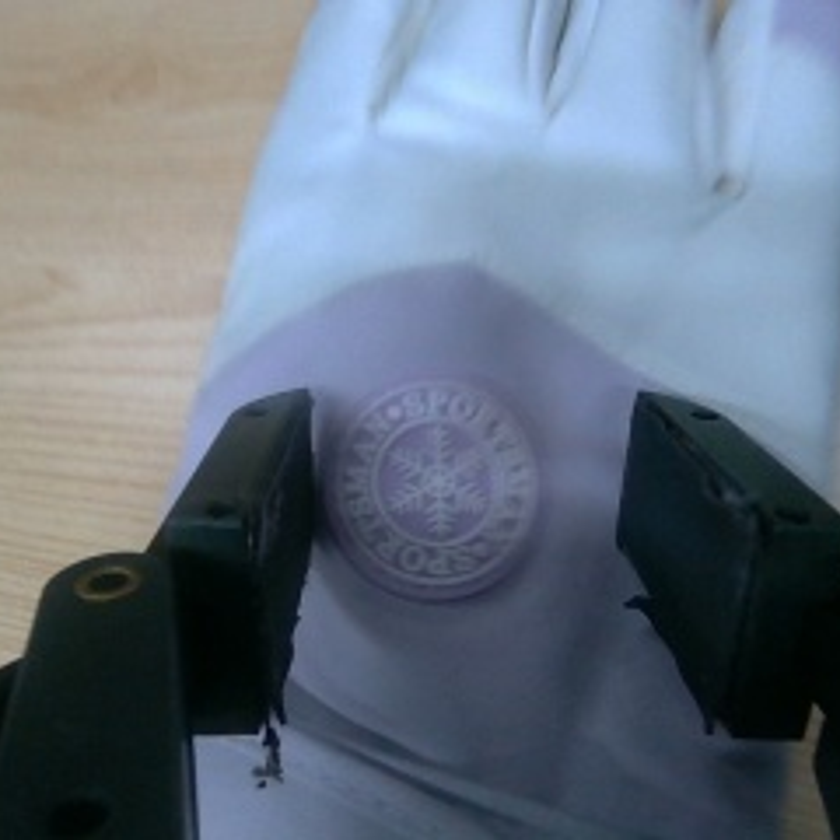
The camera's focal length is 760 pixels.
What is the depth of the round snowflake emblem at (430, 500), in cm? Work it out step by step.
True span ≈ 2.9 cm
Endpoints: (430, 383), (430, 600)
Apparent span = 600 − 383 = 217 px
Depth = focal length × true span / apparent span = 760 × 2.9 / 217 = 10.2 cm
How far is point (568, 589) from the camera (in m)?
0.096
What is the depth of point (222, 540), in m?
0.071
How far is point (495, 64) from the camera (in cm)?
12.7
